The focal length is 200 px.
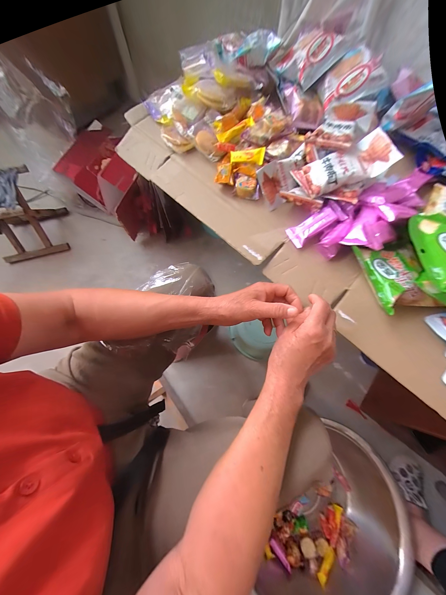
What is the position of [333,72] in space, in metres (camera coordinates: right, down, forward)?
(0.230, -0.470, 0.419)

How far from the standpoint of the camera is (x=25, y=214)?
0.90 m

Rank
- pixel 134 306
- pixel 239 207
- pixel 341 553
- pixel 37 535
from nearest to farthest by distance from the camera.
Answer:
pixel 37 535 < pixel 134 306 < pixel 239 207 < pixel 341 553

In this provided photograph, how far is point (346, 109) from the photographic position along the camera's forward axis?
0.36 m

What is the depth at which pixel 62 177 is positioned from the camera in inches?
32.55

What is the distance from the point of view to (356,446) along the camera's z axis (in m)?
0.56

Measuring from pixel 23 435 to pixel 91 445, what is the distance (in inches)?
2.88

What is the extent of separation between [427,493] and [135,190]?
135.7 cm

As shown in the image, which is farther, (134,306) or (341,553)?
(341,553)

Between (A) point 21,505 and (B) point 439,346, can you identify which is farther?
(B) point 439,346

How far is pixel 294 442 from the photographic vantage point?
0.27 metres

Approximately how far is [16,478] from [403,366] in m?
0.49

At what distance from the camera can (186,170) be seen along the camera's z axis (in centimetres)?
44.7

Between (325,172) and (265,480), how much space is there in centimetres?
44.6

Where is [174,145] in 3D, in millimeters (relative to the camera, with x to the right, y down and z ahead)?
(-111, -345, 455)

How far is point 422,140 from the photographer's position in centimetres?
42.8

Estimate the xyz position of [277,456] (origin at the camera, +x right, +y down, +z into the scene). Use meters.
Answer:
(0.062, 0.181, 0.228)

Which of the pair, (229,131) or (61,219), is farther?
(61,219)

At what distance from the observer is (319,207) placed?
0.36 meters

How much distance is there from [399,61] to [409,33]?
41mm

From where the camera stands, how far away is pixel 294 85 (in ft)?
1.44

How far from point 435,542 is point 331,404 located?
13.80 inches

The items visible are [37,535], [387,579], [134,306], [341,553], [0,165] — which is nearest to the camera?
[37,535]
